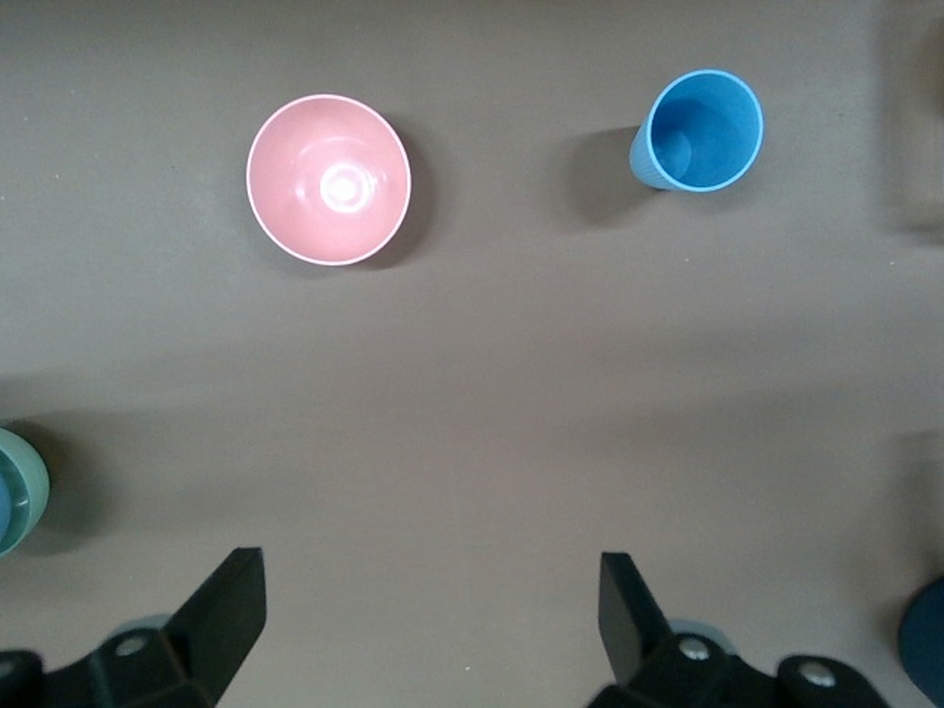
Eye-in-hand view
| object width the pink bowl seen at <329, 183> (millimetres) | 135 |
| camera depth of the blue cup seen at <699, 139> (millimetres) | 485 |
